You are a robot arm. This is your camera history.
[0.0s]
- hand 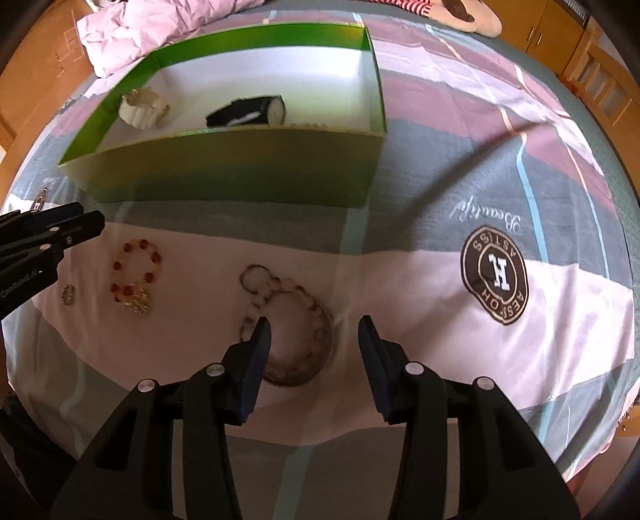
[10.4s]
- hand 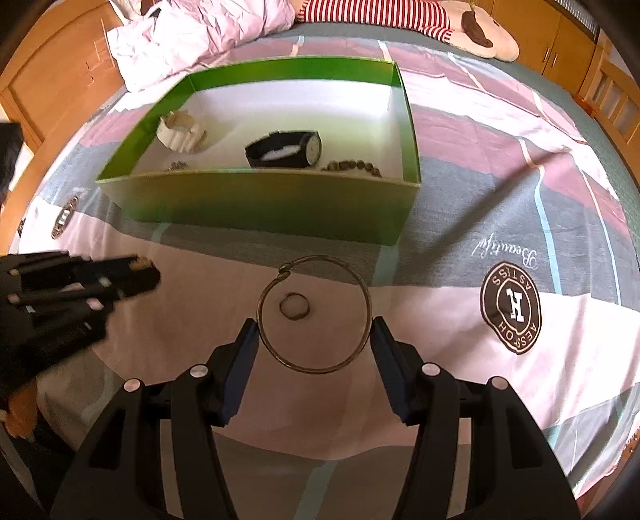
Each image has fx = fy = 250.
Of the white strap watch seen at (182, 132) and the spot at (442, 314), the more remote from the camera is the white strap watch seen at (182, 132).
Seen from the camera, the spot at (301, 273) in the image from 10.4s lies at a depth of 182 mm.
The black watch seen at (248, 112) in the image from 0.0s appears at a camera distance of 203 mm.
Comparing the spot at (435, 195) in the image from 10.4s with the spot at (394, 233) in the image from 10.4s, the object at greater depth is the spot at (435, 195) in the image from 10.4s.
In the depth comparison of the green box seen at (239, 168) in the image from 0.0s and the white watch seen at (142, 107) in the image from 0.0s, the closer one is the green box.
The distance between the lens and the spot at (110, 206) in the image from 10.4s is 230 mm.
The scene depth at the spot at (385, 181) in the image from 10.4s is 124 mm.
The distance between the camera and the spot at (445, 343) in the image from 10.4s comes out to 154 mm.
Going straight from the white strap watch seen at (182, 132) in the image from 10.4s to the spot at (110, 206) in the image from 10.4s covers 141 mm.
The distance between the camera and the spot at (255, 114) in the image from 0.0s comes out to 206 mm.
